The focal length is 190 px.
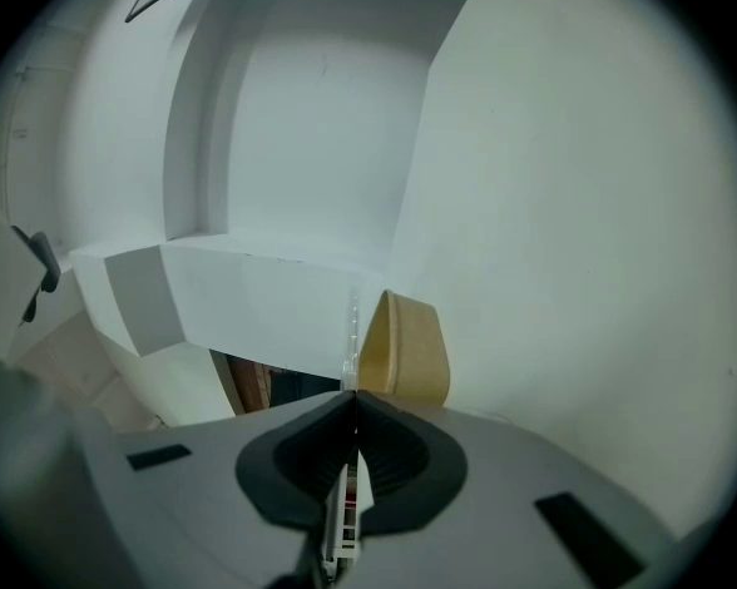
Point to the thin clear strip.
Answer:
(354,325)

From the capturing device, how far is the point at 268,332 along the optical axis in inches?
20.93

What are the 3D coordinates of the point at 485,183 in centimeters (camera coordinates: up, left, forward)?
(8.2, -8.7, 11.8)

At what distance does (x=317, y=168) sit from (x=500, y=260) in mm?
583

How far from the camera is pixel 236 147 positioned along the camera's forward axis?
1.470ft

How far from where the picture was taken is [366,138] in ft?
1.530

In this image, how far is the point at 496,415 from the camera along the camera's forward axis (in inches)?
3.03

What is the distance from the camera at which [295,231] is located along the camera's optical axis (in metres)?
0.578

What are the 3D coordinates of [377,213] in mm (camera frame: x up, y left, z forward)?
(250, -31, 562)

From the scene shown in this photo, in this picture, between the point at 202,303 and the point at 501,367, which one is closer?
the point at 501,367

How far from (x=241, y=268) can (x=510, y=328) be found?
55.2 centimetres

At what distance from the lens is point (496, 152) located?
0.340 feet

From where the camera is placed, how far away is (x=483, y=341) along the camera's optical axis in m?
0.104

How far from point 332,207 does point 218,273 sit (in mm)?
392

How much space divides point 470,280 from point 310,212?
21.88 inches

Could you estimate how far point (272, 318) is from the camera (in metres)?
0.510

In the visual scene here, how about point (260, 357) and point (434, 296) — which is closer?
point (434, 296)

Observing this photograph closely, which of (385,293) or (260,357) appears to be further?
(260,357)
